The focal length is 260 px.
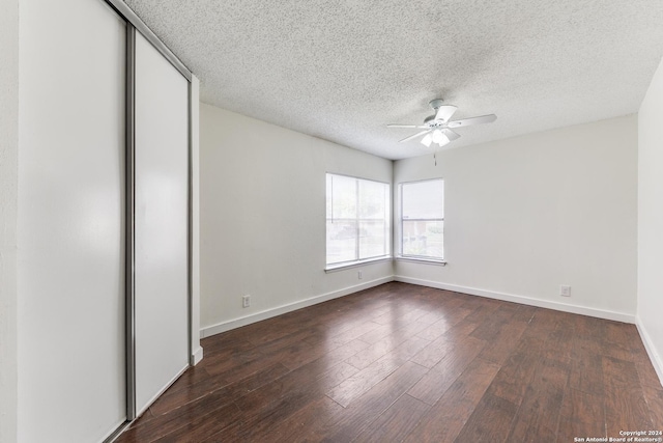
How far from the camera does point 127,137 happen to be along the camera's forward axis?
1.61m

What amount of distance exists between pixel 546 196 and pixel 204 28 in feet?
14.3

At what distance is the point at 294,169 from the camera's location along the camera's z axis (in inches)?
143

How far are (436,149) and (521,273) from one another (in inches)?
91.1

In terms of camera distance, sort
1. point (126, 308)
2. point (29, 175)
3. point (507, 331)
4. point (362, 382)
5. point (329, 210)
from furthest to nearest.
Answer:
point (329, 210) > point (507, 331) > point (362, 382) > point (126, 308) > point (29, 175)

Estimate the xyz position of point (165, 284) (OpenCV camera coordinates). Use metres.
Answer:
(-1.21, 0.46, 1.90)

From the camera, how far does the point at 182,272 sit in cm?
213

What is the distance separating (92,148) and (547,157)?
4.81 metres

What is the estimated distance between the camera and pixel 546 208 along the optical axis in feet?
11.9

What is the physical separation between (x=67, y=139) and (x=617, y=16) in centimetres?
314

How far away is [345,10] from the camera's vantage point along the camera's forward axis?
1.56 meters

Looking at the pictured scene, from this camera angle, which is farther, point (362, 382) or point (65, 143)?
point (362, 382)

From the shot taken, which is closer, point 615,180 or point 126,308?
point 126,308

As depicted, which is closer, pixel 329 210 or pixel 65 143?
pixel 65 143

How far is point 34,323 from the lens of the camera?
3.66 ft

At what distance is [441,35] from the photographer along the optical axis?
1746mm

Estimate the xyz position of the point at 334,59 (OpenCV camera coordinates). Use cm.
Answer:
(2, -126, 203)

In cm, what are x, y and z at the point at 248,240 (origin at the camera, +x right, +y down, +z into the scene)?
(-100, 22, 313)

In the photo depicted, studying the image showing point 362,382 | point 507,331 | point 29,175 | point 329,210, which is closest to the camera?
point 29,175

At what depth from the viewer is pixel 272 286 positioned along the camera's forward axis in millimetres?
3375

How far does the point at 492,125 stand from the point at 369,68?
84.7 inches

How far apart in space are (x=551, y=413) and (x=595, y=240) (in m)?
2.71

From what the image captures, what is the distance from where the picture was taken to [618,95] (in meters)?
2.57
